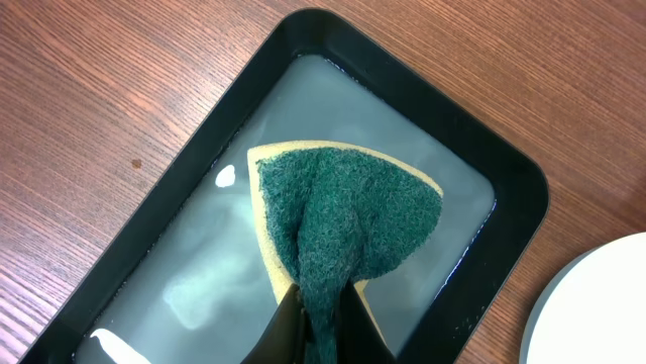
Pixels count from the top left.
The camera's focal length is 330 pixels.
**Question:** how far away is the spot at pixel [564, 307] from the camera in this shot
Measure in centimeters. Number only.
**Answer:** 21.0

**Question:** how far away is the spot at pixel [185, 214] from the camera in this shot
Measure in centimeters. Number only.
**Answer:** 20.5

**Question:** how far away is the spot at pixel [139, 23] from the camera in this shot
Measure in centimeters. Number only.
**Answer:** 21.3

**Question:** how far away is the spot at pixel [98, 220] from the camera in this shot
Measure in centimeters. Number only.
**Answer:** 20.3

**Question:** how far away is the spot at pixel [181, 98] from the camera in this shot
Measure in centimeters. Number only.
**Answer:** 21.2

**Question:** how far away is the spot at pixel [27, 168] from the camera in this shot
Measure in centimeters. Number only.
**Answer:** 20.1

